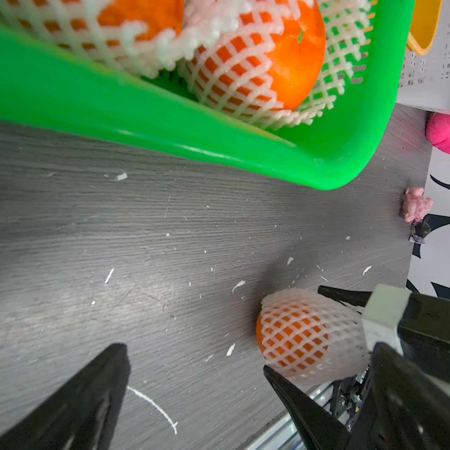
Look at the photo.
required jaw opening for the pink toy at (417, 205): 5.5 cm
